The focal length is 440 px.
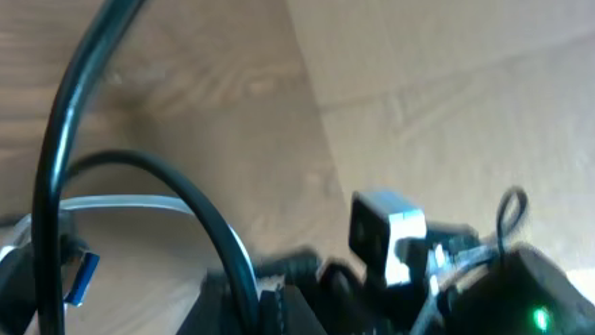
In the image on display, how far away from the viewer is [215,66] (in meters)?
0.57

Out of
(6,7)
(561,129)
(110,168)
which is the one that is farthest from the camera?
(561,129)

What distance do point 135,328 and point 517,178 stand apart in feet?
2.44

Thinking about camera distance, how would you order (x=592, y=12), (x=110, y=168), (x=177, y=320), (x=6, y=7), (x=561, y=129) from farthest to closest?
(x=561, y=129) → (x=592, y=12) → (x=177, y=320) → (x=110, y=168) → (x=6, y=7)

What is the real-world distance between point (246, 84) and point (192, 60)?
0.13 m

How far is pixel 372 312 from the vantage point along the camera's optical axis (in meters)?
0.25

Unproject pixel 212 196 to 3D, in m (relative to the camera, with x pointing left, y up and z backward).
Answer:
(0.099, -0.034, -0.505)

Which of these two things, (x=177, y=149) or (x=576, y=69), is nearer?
(x=177, y=149)

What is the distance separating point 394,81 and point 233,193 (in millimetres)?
465

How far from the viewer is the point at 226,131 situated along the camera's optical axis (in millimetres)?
562

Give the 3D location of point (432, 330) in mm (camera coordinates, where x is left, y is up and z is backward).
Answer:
(-75, -92, -259)

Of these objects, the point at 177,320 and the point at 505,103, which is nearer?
the point at 177,320

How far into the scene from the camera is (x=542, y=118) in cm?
81.8

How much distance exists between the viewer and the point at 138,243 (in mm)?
381

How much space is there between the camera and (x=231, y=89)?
0.60m

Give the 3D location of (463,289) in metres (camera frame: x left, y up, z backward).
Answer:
(-0.098, -0.073, -0.274)

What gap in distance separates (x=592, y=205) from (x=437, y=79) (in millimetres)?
355

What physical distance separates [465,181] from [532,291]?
657 mm

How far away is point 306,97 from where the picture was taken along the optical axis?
87.5 centimetres

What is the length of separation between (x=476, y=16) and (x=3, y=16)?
29.53 inches

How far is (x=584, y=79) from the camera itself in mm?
784

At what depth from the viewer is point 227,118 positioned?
57.4 centimetres

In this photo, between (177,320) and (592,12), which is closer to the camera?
(177,320)
